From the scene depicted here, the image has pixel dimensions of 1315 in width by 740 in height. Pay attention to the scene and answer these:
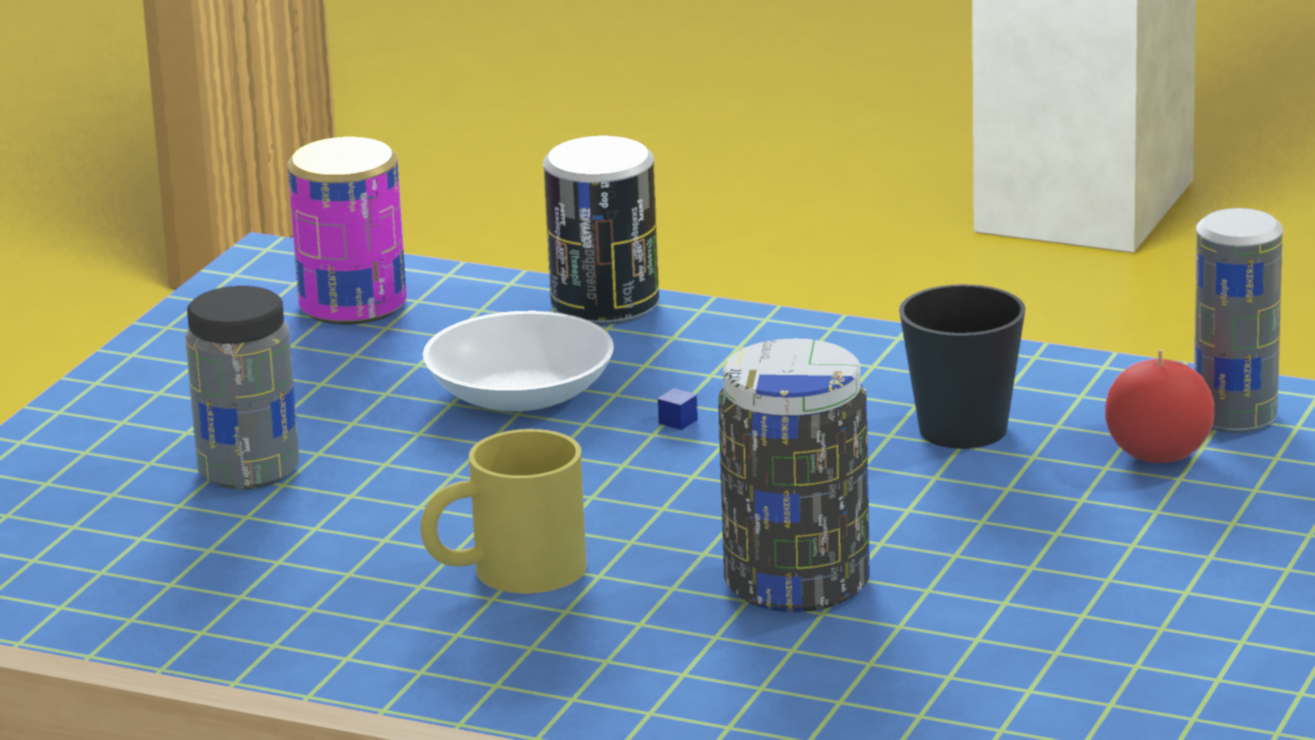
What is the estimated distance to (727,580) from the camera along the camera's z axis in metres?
2.492

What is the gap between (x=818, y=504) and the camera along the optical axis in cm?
243.9

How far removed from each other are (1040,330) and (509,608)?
2.623 meters

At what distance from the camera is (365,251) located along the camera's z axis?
9.353 ft

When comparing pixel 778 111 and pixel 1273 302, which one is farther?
pixel 778 111

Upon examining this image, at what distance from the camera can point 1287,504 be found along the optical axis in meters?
2.576

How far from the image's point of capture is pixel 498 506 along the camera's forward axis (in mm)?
2488

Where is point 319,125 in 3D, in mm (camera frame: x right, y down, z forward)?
(-431, -312, 5423)

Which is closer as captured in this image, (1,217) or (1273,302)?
(1273,302)

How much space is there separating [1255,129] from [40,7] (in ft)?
5.956

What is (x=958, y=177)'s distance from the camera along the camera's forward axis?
5497 mm

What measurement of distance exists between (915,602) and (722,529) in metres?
0.120

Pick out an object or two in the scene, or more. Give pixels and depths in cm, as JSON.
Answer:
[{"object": "can", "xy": [348, 230], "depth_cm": 284.2}, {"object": "jar", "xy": [794, 475], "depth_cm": 243.0}]

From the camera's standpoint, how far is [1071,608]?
246.5cm

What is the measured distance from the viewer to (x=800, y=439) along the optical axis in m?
2.420

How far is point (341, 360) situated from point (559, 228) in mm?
170

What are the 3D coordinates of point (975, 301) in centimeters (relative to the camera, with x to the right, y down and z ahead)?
(20.1, -4.3, 268.8)

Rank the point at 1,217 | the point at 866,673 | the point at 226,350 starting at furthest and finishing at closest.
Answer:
the point at 1,217
the point at 226,350
the point at 866,673
